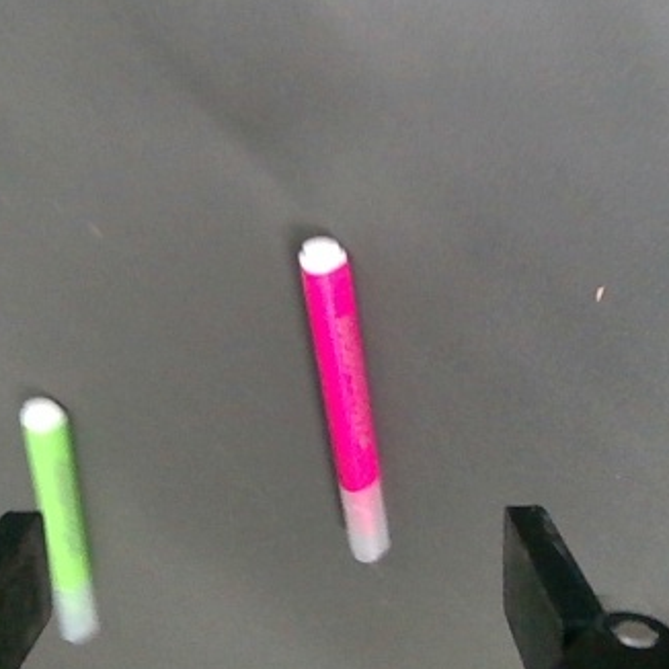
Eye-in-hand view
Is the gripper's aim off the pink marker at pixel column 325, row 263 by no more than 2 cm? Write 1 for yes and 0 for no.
0
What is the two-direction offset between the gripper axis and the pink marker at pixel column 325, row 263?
Move the gripper 0.9 cm right and 5.3 cm up.
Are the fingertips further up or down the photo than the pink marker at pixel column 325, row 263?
In the photo, the fingertips appear further down.
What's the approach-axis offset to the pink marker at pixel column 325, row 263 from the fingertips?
The pink marker at pixel column 325, row 263: 9.6 cm.
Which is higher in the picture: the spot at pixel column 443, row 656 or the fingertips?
In the picture, the fingertips appear higher than the spot at pixel column 443, row 656.
